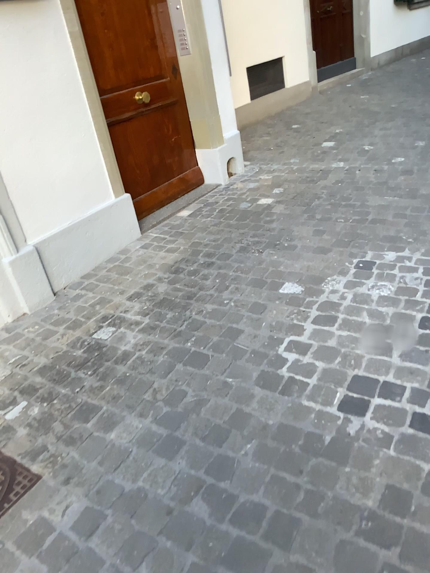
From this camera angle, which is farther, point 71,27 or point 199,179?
point 199,179

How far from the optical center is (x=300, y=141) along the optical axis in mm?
4766

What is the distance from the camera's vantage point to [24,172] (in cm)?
249

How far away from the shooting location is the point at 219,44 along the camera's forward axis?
3.75m

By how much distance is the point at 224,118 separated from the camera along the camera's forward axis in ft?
12.9

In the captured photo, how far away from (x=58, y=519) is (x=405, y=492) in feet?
3.36

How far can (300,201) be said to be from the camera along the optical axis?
3.37 meters

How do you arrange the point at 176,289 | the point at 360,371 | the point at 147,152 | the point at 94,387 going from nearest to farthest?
the point at 360,371, the point at 94,387, the point at 176,289, the point at 147,152

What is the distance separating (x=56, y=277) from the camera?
274 cm

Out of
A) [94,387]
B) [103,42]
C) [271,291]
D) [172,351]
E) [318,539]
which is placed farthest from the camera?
[103,42]

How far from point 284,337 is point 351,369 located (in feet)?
1.10

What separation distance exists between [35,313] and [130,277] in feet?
1.81

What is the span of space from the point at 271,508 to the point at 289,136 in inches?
168

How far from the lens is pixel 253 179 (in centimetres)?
399

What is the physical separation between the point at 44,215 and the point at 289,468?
190cm

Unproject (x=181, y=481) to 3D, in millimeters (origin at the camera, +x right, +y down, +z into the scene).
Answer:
(-102, 628, 1483)

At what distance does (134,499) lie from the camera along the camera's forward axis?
146cm

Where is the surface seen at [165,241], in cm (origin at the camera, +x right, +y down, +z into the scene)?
(-32, -25, 313)

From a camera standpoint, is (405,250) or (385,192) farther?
(385,192)

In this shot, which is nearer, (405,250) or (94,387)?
(94,387)

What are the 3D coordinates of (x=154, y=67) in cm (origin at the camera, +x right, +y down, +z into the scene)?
(-43, -156, 346)

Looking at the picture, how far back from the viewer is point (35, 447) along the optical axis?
1725mm

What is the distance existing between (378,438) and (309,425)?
222mm
